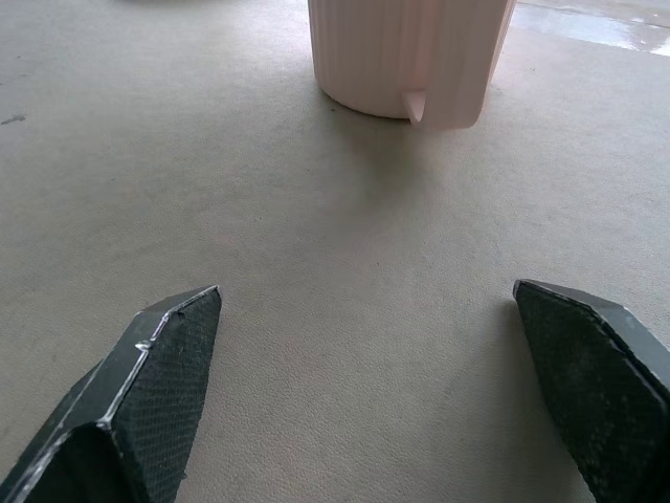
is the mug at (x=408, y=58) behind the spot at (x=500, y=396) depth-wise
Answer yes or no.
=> Yes.
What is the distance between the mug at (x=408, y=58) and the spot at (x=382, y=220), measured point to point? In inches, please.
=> 2.2 inches.
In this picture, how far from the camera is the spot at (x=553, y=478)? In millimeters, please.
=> 80 millimeters.
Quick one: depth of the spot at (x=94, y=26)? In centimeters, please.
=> 22.0 centimeters.
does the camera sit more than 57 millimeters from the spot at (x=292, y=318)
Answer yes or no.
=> Yes.
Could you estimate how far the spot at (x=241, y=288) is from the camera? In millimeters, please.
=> 109 millimeters.
